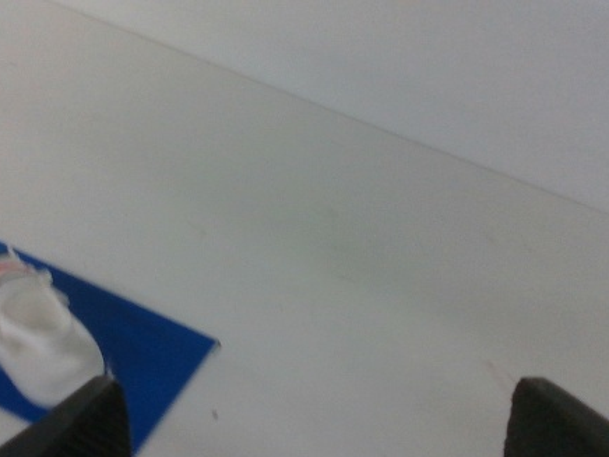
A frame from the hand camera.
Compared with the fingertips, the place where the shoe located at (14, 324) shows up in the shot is higher.
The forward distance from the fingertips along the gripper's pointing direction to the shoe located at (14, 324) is 20.4 cm.
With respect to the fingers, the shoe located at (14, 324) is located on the left.
